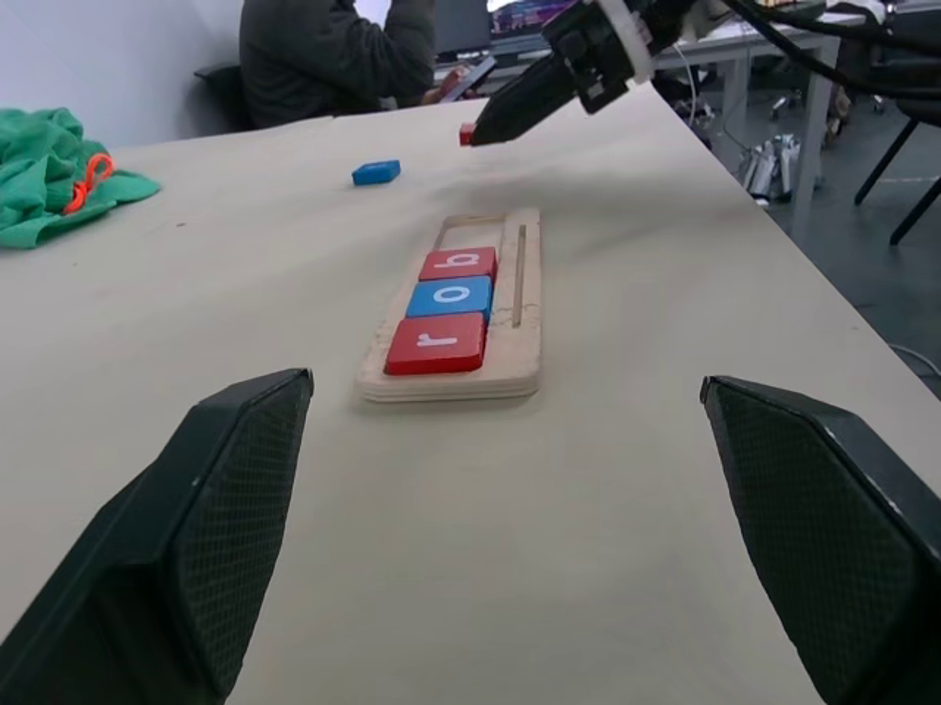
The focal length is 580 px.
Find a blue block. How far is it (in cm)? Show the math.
Pixel: (443, 297)
Opposite edges: (412, 296), (490, 298)
Size in pixels = √((490 − 412)² + (298 − 296)²) = 78 px
True size ≈ 3.1 cm
Depth = focal length × true size ÷ size in pixels = 580 × 3.1 ÷ 78 = 23.1 cm
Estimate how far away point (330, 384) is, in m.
0.212
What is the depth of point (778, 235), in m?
0.263
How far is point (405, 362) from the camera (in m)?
0.189
